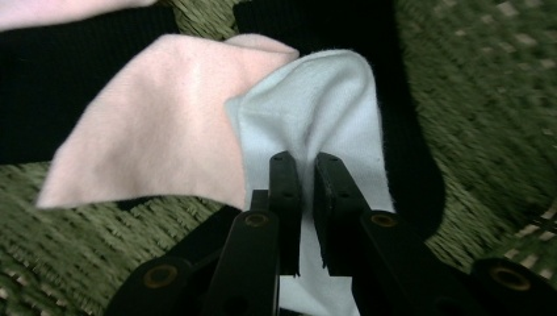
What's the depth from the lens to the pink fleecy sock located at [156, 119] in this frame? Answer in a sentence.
From the viewpoint of this photo, the pink fleecy sock located at [156, 119] is 13.4 cm away.

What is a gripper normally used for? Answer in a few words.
Grasping and holding objects

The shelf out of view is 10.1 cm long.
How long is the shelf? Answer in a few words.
10.1 cm

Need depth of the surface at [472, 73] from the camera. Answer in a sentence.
The camera sees the surface at [472, 73] at a depth of 14.0 cm.

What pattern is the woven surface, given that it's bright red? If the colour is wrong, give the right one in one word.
Green

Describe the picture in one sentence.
A black gripper is over a light blue piece of fabric, with pink and black fabric items around it on a woven greenish surface.

